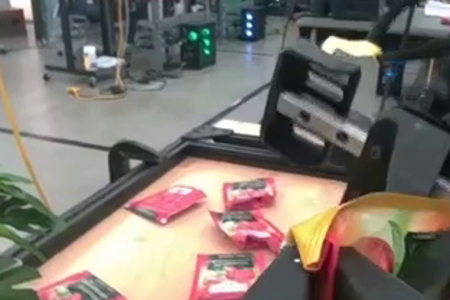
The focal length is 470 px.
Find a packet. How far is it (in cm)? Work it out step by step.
Position in the image: (159, 206)
Edge pixels: (141, 215), (203, 192)
Size in pixels = √((203 − 141)² + (215 − 192)²) = 66 px
Physical size ≈ 7.5 cm
Distance from the camera = focal length × physical size ÷ size in pixels = 470 × 7.5 ÷ 66 = 53.4 cm
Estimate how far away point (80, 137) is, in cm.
314.5
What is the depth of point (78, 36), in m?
4.71
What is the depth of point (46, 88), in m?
4.25
